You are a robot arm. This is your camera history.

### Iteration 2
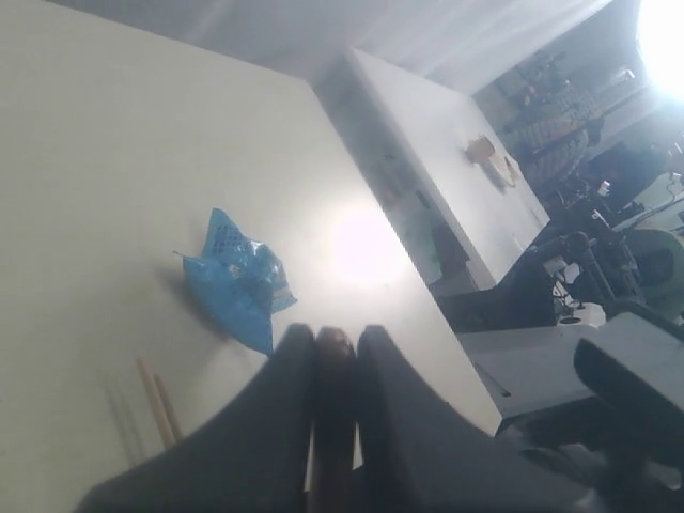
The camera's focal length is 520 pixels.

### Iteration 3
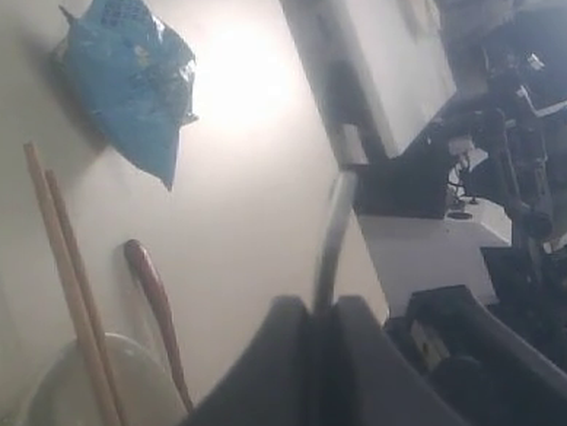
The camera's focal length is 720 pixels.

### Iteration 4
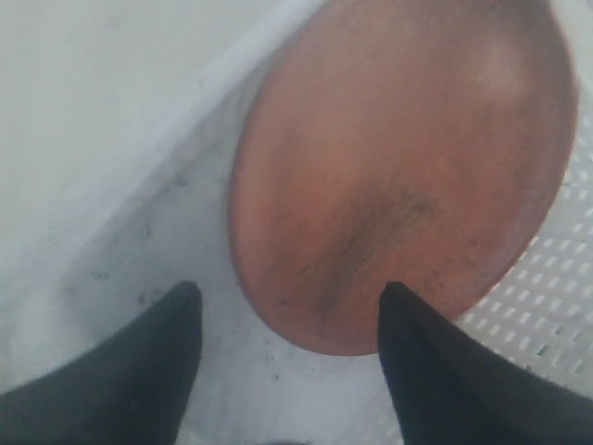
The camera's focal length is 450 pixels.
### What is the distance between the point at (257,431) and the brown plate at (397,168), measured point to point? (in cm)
12.5

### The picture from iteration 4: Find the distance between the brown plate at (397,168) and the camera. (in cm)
16.8

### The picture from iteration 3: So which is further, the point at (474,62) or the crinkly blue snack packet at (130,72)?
point at (474,62)

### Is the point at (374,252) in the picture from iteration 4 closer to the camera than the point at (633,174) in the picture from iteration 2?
yes

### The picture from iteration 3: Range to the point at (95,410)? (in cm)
39.3

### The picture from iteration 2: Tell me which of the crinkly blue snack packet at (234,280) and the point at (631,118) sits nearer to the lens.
crinkly blue snack packet at (234,280)

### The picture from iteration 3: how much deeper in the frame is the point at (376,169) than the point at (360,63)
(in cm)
58.4

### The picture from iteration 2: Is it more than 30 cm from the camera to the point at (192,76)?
yes

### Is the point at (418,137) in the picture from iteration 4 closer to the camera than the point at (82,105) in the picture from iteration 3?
yes

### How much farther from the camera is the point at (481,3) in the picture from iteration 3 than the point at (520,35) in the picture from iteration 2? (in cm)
110.3

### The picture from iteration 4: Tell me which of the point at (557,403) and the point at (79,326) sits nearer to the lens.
point at (557,403)

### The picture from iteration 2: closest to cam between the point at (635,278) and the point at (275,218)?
point at (275,218)

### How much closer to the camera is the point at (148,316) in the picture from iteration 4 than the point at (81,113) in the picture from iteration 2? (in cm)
40.9

